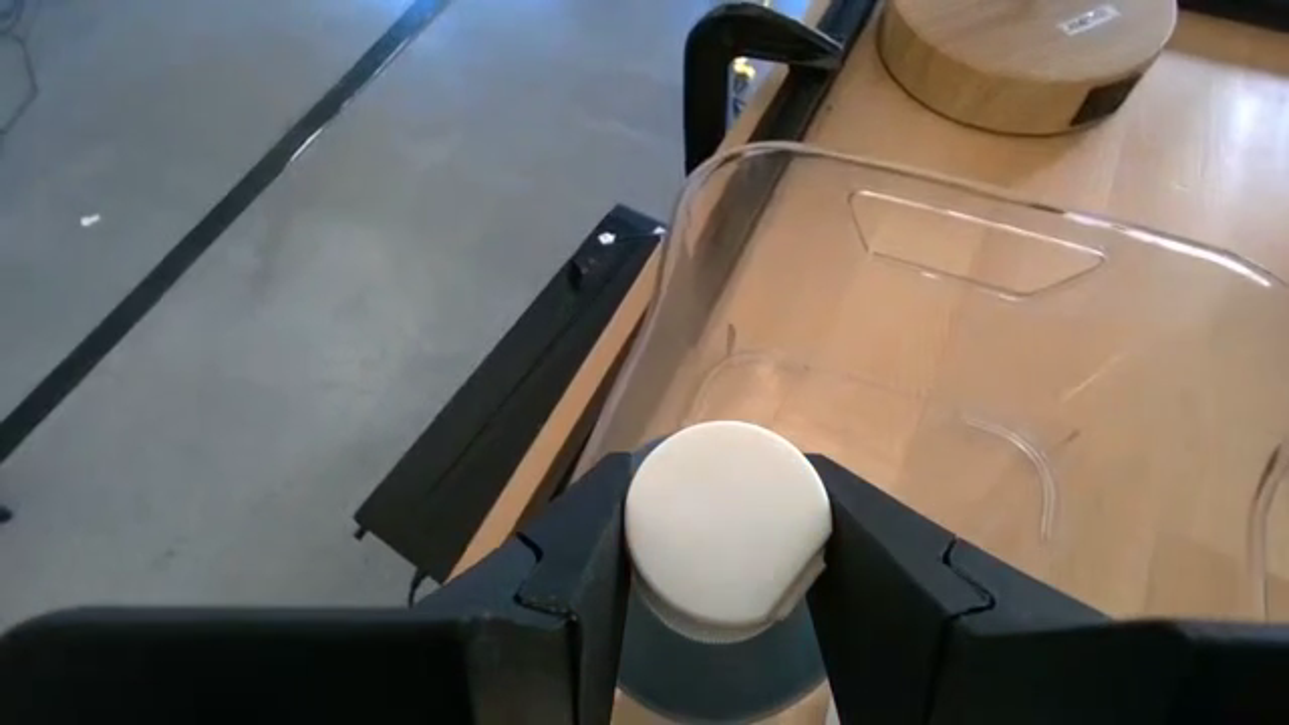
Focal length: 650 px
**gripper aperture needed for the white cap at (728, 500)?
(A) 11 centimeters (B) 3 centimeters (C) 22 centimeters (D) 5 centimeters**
B

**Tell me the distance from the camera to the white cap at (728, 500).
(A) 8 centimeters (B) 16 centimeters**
A

